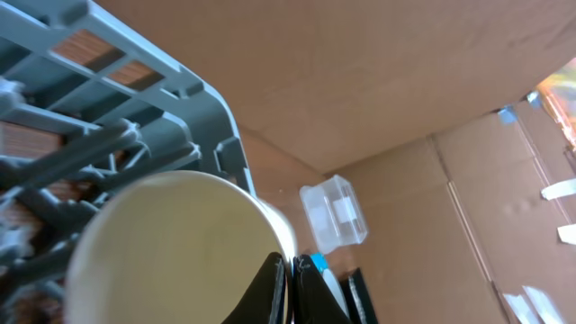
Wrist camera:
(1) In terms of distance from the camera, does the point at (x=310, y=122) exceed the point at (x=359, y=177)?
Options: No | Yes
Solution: No
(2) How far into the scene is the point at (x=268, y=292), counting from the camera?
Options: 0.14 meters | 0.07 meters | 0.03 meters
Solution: 0.07 meters
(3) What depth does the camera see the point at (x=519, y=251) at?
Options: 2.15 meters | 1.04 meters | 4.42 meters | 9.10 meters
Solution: 1.04 meters
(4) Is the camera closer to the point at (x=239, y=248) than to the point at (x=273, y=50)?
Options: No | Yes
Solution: Yes
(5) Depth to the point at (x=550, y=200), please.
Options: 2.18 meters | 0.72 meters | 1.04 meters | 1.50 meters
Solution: 1.04 meters
